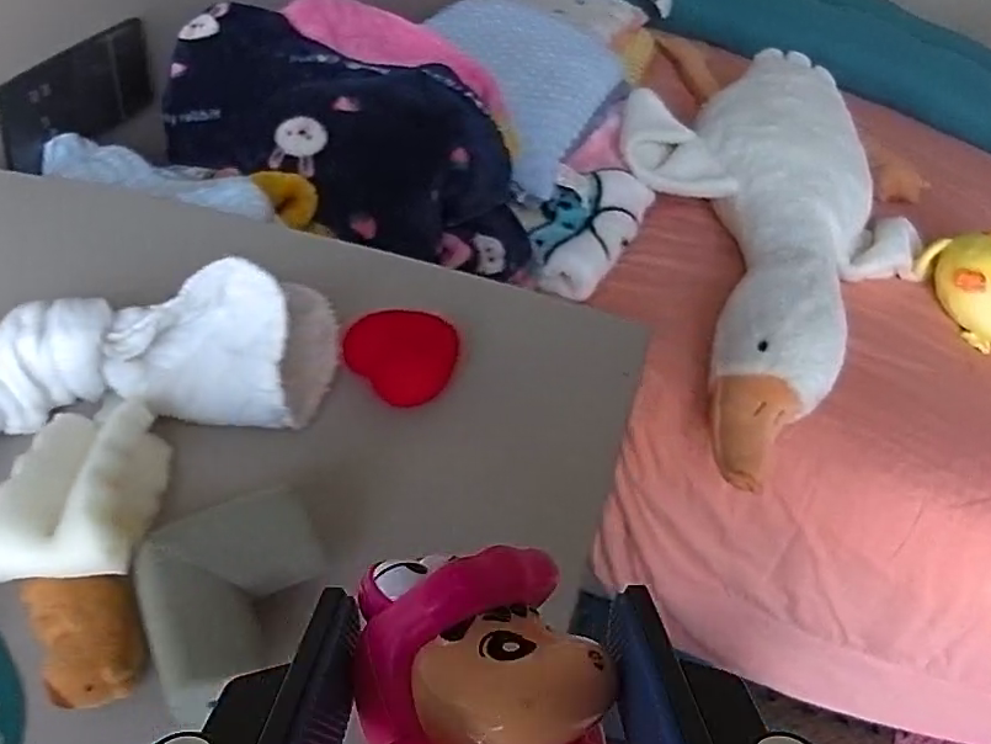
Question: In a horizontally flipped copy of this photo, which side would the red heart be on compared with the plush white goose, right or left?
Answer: Right

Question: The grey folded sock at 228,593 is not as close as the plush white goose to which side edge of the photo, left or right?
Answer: Right

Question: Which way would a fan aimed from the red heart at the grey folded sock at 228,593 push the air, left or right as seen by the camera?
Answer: Left

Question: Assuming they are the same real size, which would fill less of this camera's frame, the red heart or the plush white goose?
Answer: The plush white goose

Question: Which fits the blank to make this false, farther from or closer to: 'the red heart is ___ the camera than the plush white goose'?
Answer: Farther from

